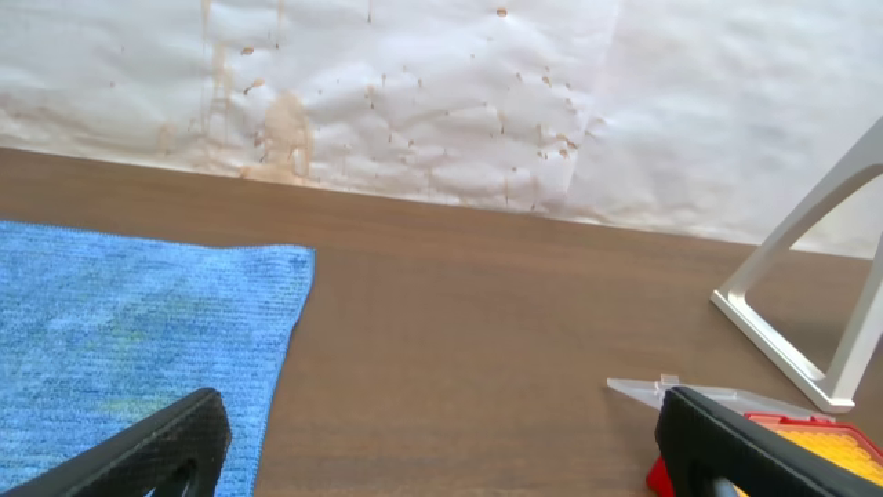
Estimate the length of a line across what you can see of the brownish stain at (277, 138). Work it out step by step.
Physical size ≈ 11.3 cm
Opposite edges: (274, 181), (281, 95)
Size in pixels = sqrt((281 - 274)^2 + (181 - 95)^2) = 86 px
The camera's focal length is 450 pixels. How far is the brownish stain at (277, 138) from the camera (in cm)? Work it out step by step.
Depth = focal length * physical size / size in pixels = 450 * 11.3 / 86 = 59.1 cm
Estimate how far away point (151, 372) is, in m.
0.297
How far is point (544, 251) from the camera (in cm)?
55.4
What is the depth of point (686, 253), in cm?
62.3
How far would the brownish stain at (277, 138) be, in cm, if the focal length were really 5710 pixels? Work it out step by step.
Depth = focal length * physical size / size in pixels = 5710 * 11.3 / 86 = 750.3 cm
